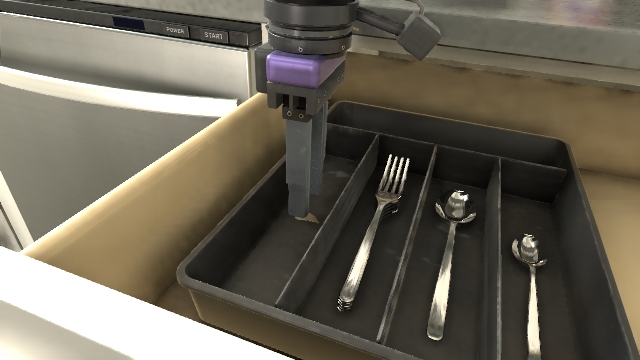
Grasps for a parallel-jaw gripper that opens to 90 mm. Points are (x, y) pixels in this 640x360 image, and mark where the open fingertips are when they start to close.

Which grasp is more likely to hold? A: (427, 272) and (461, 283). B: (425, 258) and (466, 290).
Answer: A

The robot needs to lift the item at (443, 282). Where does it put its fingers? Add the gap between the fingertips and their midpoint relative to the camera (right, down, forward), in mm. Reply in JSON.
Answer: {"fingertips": [[425, 269], [463, 279]], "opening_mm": 32, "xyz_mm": [106, 80, 338]}

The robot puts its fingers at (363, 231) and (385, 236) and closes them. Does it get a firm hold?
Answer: Yes

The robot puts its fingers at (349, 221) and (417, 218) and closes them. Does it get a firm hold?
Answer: No

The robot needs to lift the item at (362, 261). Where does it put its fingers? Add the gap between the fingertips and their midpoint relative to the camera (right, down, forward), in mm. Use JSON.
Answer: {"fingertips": [[360, 228], [389, 235]], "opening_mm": 29, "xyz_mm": [52, 49, 376]}

